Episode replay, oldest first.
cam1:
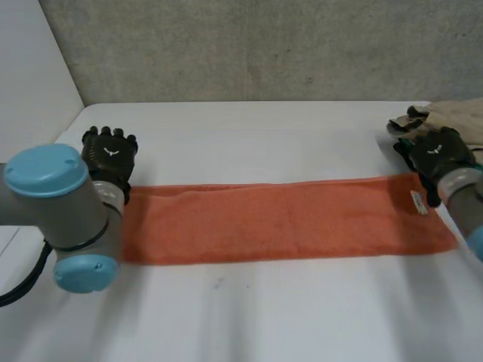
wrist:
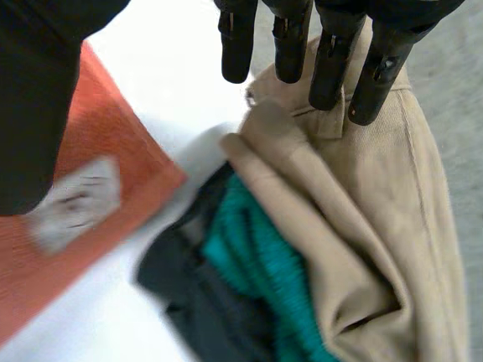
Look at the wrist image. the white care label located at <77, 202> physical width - 0.034m
